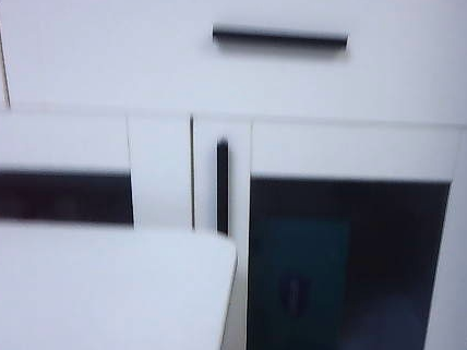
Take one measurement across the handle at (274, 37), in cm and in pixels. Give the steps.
Actual size ≈ 14.8 cm
Endpoints: (212, 33), (346, 42)
Size in the image = √((346 - 212)² + (42 - 33)²) = 134 px
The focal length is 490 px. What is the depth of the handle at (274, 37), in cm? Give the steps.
Distance from the camera = focal length · actual size / size in the image = 490 · 14.8 / 134 = 54.1 cm
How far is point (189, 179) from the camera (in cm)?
61.0
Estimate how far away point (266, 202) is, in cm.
63.5
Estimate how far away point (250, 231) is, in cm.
65.0
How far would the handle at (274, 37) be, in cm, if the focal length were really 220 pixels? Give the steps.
Distance from the camera = focal length · actual size / size in the image = 220 · 14.8 / 134 = 24.3 cm
